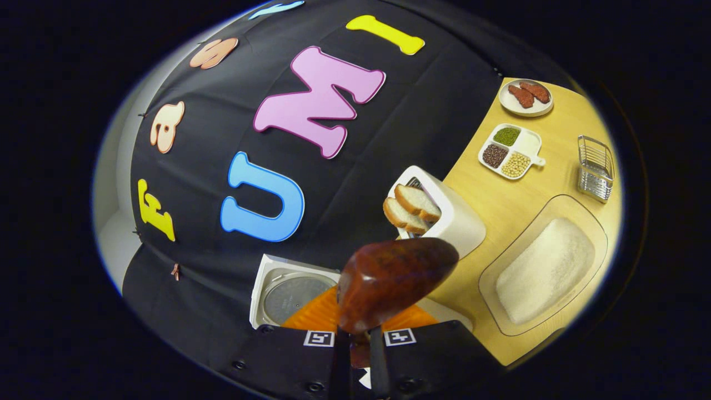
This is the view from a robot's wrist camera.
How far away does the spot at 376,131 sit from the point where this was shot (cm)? 49.7
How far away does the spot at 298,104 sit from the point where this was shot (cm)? 42.2
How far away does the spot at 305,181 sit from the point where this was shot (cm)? 54.1
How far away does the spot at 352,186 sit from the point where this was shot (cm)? 57.2
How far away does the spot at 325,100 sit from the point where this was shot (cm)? 42.9
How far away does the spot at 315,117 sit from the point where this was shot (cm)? 45.1
